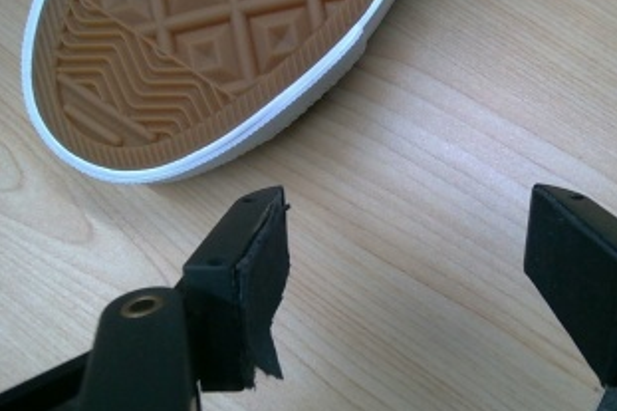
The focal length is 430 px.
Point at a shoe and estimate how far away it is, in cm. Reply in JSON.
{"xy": [189, 42], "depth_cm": 13.4}
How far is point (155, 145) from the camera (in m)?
0.136
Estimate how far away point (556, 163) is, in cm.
17.3
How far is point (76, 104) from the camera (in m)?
0.137
